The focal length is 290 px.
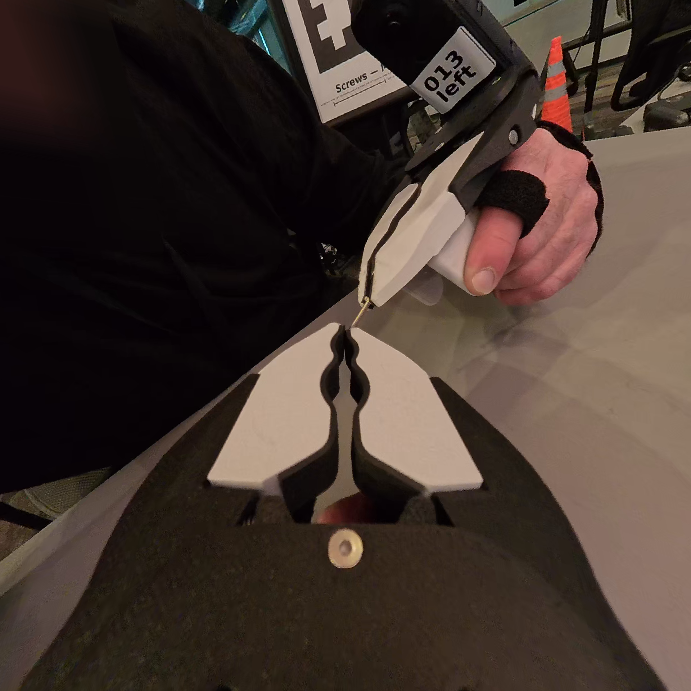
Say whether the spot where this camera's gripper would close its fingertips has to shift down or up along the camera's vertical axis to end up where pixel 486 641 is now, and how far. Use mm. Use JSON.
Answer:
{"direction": "down", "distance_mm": 49}

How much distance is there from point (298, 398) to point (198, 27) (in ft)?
1.205

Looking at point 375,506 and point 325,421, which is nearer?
point 325,421

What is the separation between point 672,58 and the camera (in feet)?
4.220

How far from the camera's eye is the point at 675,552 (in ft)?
0.378

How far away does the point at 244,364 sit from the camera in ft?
1.030

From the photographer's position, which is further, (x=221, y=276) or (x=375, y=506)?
(x=221, y=276)

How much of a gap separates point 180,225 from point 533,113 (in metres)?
0.259

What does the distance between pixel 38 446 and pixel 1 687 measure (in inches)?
5.47

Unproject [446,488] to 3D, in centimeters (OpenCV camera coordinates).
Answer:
(2.2, 3.1, 6.4)

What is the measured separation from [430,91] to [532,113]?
8.0 cm

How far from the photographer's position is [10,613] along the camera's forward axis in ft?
0.689

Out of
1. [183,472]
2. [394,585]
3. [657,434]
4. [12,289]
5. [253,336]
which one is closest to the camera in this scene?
[394,585]

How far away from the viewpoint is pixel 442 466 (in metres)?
0.068

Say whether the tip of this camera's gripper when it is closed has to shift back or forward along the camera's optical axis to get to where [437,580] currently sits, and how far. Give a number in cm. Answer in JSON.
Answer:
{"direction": "back", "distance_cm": 9.8}

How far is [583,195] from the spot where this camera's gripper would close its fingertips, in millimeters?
154

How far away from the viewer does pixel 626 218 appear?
0.267 meters

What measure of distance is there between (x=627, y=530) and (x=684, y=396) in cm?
8.2

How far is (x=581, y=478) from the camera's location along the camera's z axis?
144mm

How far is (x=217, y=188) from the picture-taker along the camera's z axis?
10.86 inches

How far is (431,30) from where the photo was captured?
0.151 m

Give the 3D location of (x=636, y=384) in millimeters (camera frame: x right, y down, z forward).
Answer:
(165, 22, 164)

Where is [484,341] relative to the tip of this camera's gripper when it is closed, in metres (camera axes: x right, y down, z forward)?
(0.108, 0.004, 0.083)

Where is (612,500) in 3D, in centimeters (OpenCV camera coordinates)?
(12.3, 7.1, 13.3)

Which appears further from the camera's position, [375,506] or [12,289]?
[12,289]

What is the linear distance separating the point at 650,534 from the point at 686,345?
4.59 inches

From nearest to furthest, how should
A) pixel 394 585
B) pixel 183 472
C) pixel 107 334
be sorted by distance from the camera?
pixel 394 585
pixel 183 472
pixel 107 334
